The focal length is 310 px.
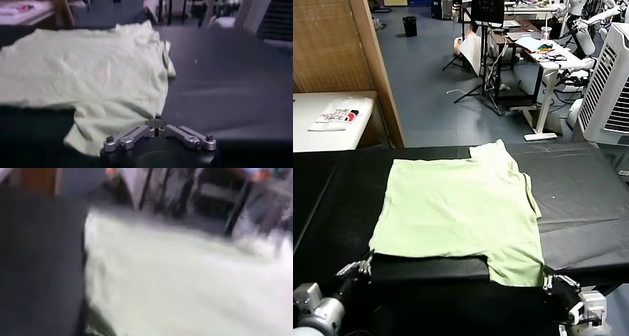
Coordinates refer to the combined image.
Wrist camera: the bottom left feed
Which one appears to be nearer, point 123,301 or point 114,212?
point 123,301

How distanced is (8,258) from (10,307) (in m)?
0.103

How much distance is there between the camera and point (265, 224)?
1934mm

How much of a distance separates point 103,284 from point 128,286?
0.036 meters

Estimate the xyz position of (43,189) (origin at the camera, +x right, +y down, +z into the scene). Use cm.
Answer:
(-37.8, -22.8, 112.3)

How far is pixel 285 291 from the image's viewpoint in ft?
1.753

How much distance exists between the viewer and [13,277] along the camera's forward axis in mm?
352

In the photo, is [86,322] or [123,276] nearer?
[86,322]

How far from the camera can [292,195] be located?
5.524 ft

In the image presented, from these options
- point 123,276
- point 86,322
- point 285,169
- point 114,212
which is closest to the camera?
point 86,322

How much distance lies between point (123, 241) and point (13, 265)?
0.209m

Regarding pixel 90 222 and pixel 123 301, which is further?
pixel 90 222

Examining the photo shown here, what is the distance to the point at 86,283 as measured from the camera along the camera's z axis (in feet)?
1.272

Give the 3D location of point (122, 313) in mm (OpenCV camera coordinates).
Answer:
(-28, 70, 352)

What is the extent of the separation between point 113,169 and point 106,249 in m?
3.656

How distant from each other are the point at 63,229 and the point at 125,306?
209mm

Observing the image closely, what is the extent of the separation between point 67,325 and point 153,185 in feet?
11.063

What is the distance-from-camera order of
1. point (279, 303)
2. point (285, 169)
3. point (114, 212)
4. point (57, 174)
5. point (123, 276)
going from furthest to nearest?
point (285, 169) > point (57, 174) > point (114, 212) > point (279, 303) > point (123, 276)

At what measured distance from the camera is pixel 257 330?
39.6 centimetres

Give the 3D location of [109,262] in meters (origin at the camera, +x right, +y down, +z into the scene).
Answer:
(-0.056, 0.015, 0.457)

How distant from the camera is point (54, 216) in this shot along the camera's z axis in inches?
21.60

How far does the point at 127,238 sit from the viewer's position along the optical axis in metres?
0.548

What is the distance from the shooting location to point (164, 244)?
565 mm
